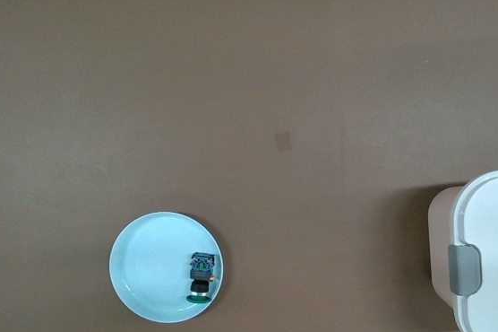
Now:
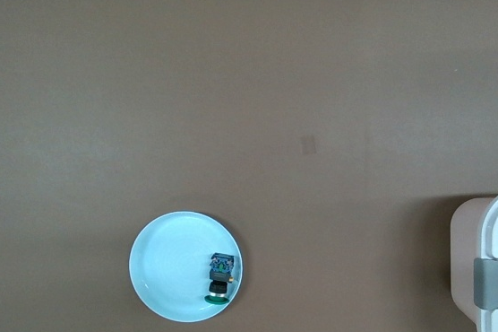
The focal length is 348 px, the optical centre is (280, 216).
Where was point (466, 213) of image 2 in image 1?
[441, 202]
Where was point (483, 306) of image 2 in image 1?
[458, 292]
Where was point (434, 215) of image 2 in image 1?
[412, 206]
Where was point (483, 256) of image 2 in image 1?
[456, 242]
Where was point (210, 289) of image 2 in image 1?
[192, 288]
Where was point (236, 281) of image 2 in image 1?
[217, 279]
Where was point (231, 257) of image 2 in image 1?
[211, 256]
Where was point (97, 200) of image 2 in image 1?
[75, 204]
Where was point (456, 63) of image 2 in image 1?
[426, 54]
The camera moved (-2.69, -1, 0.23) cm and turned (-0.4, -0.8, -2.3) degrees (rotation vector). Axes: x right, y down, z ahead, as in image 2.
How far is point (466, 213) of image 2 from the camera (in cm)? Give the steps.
Same point in image 1: (441, 202)
Lens distortion: small
Corrected for the turn = (441, 202) rotated by (0.4, 0.8, 2.3) degrees = (447, 206)
Shift in x = 447 - 466 = -19 px
Pixels from centre = 447 - 280 = 167 px
Depth = (focal length * move right - pixels from centre * move ahead) / shift = (348 * (-2.69) - 167 * 0.23) / (-19) = (-936.12 - 38.41) / (-19) = -974.53 / (-19) = 51.3 cm
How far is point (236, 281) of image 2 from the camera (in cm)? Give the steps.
Same point in image 1: (217, 279)
Lens distortion: small
Corrected for the turn = (217, 279) rotated by (0.4, 0.8, 2.3) degrees = (220, 274)
Shift in x = 220 - 236 = -16 px
Pixels from centre = 220 - 280 = -60 px
Depth = (focal length * move right - pixels from centre * move ahead) / shift = (348 * (-2.69) - (-60) * 0.23) / (-16) = (-936.12 - (-13.8)) / (-16) = -922.32 / (-16) = 57.6 cm
